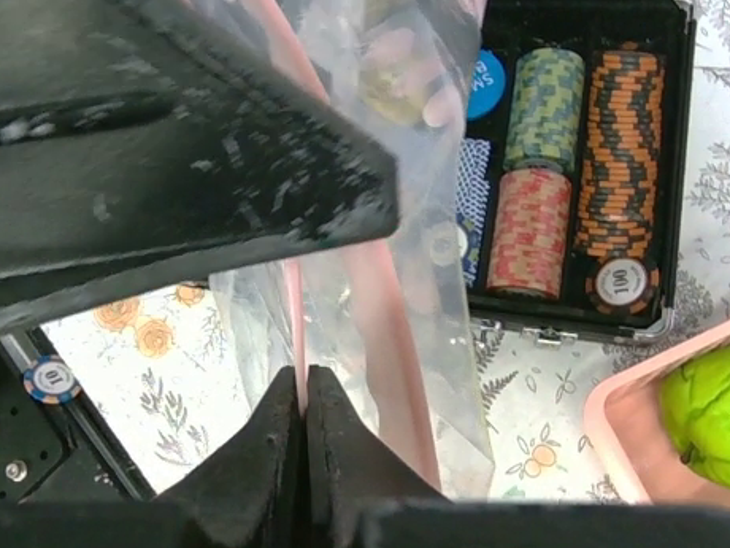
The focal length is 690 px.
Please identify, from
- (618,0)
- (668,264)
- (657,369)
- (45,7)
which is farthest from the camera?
(618,0)

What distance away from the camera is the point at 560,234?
387 millimetres

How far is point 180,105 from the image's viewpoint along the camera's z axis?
0.283 feet

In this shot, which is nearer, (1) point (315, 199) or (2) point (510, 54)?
(1) point (315, 199)

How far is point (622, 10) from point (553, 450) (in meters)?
0.258

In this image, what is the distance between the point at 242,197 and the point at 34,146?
0.027 metres

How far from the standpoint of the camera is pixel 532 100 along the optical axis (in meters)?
0.405

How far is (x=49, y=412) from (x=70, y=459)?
0.121 ft

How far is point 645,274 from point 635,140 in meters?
0.073

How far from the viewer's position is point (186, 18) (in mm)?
82

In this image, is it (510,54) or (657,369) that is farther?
(510,54)

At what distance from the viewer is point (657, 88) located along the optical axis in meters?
0.403

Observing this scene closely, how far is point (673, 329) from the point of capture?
0.401m

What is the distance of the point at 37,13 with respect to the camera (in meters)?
0.079

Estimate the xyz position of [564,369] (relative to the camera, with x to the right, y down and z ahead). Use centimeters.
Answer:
(11.4, 5.6, 40.6)

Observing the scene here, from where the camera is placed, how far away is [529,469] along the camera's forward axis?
0.395 metres

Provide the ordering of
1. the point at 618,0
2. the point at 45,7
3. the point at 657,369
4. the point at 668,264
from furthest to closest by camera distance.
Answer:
the point at 618,0, the point at 668,264, the point at 657,369, the point at 45,7

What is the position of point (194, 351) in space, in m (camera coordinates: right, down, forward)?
(-0.114, 0.052, 0.449)

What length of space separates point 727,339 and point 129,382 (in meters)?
0.352

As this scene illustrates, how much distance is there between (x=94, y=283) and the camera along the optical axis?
0.088m

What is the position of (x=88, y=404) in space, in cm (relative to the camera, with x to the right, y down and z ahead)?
(-19.3, 9.1, 46.0)

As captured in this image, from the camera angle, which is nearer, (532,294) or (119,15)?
(119,15)

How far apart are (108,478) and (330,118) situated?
16.22 inches
